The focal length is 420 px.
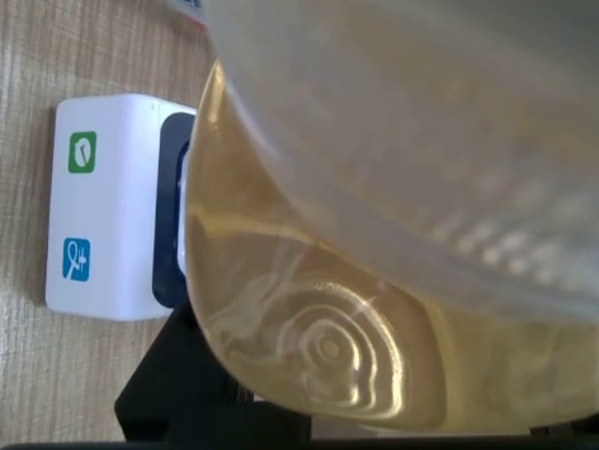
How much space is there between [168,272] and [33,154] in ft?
0.260

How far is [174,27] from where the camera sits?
250mm

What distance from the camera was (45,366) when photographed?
7.80 inches

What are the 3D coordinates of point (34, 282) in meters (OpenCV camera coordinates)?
(-0.116, 0.026, 0.193)

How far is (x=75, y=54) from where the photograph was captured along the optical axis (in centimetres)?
20.4

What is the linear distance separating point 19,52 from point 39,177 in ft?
0.172

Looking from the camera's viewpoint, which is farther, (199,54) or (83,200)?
(199,54)

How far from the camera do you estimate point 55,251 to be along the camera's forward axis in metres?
0.188

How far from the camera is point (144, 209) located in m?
0.174

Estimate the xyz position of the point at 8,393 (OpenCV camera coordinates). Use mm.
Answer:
(-123, 71, 187)

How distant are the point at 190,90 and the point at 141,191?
114mm

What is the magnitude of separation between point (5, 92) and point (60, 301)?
0.090m

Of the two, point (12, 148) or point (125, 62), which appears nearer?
point (12, 148)

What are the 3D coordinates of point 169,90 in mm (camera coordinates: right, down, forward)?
(-75, -78, 249)

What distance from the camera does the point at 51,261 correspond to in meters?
0.189

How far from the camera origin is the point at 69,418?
0.209 meters

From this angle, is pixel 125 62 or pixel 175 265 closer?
pixel 175 265

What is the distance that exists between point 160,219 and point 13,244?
0.211 feet

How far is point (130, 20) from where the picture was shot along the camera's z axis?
22.7cm

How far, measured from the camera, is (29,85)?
189 mm
